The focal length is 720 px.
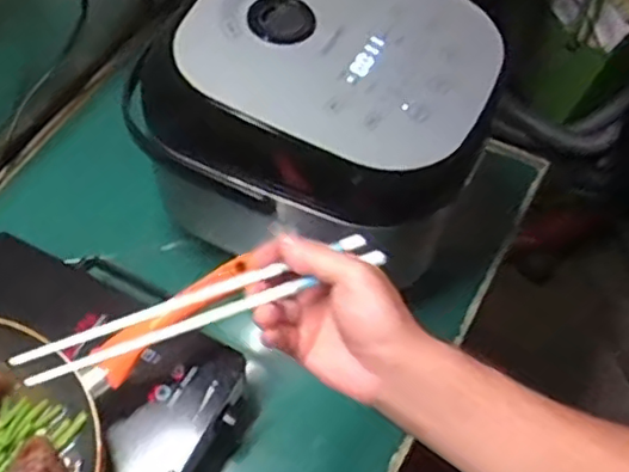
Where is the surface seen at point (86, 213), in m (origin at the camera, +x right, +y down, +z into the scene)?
(-0.275, -0.028, 0.856)

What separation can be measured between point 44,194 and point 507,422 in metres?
0.637

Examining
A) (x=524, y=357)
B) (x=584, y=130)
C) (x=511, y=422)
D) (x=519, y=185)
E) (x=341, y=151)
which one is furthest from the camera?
(x=524, y=357)

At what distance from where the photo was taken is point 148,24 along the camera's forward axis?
108.1 centimetres

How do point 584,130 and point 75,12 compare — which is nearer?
point 75,12

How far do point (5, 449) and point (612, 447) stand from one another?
1.555ft

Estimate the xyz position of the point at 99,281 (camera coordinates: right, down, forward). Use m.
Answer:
(-0.225, 0.047, 0.740)

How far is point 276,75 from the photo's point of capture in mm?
657

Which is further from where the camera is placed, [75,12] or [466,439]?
[75,12]

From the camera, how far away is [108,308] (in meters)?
0.710

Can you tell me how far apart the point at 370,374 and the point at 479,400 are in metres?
0.068

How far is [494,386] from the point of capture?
1.504ft

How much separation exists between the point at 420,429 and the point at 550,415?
0.259 feet

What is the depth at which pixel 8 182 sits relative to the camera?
2.932 ft

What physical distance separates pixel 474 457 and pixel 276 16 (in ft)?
1.455

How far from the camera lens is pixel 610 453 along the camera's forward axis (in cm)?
44.9

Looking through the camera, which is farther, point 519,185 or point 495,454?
point 519,185

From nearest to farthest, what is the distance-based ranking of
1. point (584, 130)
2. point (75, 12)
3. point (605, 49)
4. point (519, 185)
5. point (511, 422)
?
point (511, 422) → point (75, 12) → point (519, 185) → point (605, 49) → point (584, 130)

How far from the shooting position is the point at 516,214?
96.9 centimetres

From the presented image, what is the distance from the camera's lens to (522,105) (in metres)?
1.712

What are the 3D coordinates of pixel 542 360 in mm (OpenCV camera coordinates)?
(605, 335, 1980)

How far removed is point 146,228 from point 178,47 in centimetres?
26.8

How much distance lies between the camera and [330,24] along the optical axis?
0.706 m
